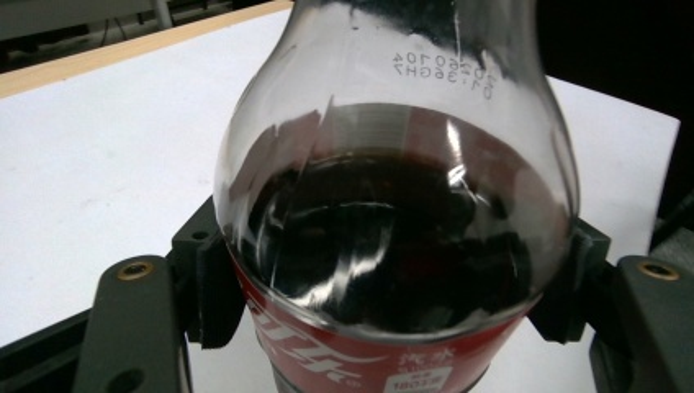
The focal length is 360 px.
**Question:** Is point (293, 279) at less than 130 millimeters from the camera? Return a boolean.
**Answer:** true

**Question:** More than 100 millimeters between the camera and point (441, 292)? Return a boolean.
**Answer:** false

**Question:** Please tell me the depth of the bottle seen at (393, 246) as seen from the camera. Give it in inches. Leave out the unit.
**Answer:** 2.5

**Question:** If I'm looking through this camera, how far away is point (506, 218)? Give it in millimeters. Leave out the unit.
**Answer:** 65

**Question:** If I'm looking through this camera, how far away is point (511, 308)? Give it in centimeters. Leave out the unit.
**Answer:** 6.4

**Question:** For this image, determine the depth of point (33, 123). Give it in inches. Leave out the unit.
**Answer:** 11.8

